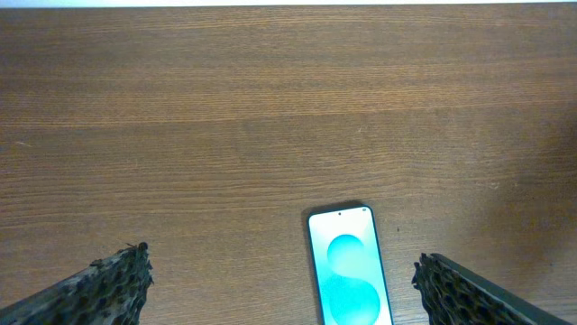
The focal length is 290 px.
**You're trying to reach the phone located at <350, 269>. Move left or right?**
Going by the photo, right.

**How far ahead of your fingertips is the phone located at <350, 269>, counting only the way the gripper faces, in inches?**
About 6.5 in along the axis.

